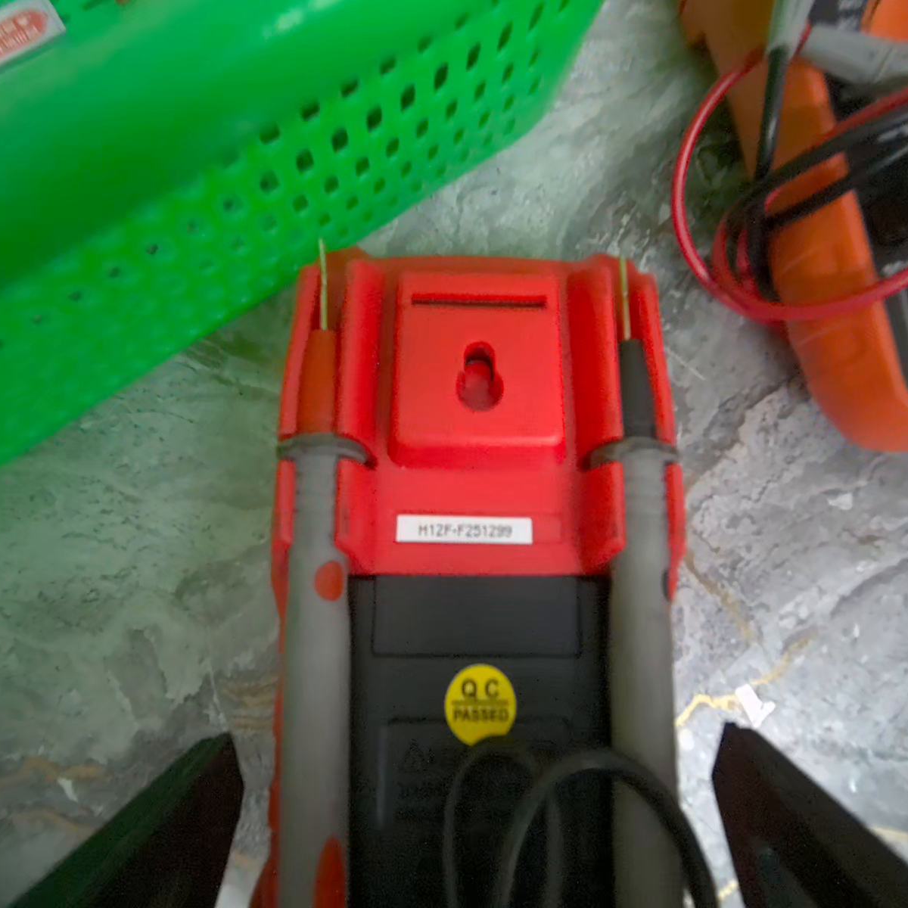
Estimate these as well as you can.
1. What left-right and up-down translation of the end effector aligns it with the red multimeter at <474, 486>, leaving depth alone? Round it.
Left by 0 centimetres and up by 4 centimetres.
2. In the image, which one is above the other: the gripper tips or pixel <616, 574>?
Pixel <616, 574>.
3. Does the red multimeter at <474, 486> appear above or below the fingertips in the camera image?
Above.
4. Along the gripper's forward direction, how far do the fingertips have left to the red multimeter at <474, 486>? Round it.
About 2 centimetres.
